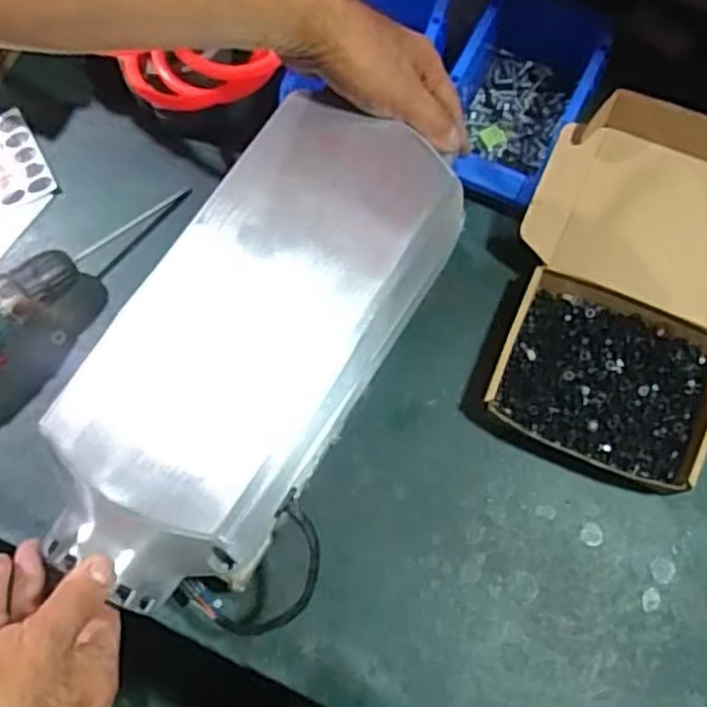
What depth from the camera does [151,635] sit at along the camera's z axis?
117.8 centimetres

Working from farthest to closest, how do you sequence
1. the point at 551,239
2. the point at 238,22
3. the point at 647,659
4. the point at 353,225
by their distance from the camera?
the point at 551,239 > the point at 647,659 > the point at 353,225 > the point at 238,22

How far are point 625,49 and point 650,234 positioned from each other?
0.250 metres

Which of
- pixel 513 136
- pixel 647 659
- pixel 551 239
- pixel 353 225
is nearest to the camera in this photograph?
pixel 353 225

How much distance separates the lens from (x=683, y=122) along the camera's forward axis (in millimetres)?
599

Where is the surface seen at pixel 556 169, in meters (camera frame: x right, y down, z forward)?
(0.173, -0.155, 0.625)

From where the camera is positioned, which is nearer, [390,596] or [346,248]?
[346,248]

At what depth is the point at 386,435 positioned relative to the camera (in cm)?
61.8

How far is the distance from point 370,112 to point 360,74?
2.7 cm

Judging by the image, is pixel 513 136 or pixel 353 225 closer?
pixel 353 225

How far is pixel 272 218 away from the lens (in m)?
0.465

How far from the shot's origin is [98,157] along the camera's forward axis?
72.5cm

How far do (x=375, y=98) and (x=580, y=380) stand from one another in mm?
295

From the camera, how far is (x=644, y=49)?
2.452 ft

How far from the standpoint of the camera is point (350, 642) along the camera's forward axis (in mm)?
561

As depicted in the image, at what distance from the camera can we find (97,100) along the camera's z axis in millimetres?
742

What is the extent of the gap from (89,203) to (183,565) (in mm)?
395

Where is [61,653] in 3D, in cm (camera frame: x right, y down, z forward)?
(-14.7, 15.1, 36.7)

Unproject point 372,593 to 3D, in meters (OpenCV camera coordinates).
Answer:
(0.016, 0.192, 0.575)

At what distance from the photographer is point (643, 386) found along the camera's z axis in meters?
0.617

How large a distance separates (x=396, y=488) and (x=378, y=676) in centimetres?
14.8

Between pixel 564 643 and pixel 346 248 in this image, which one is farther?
pixel 564 643

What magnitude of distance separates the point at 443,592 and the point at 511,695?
9.3 centimetres
